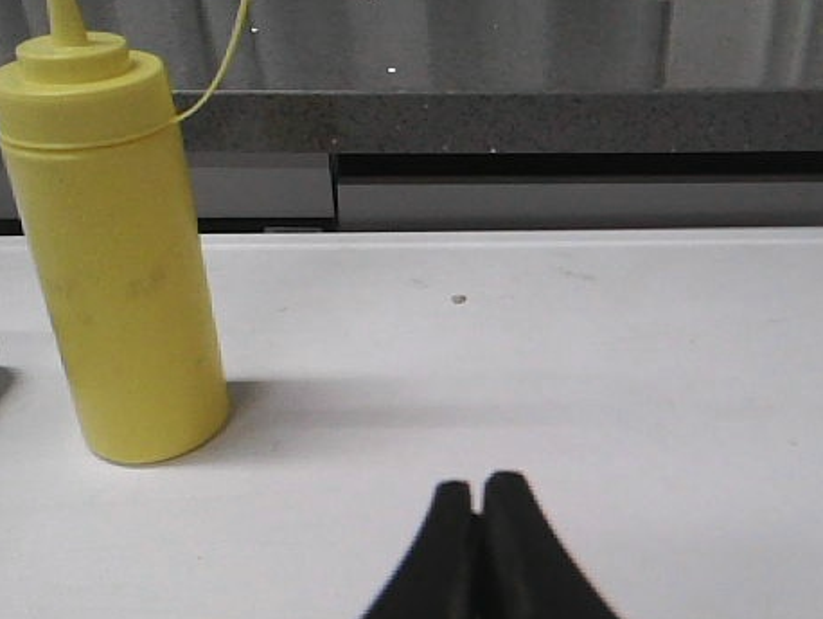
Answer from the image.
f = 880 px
How much lateral travel brings the tool tip in line with the bottle near (87, 119)? Left 14.0cm.
What is the depth gap between the gripper fingertips and the bottle near (87, 119), along the approach direction only? 21.0cm.
Gripper frame: the bottle near (87, 119)'s up/down offset from the tool axis? Up 2.2cm.
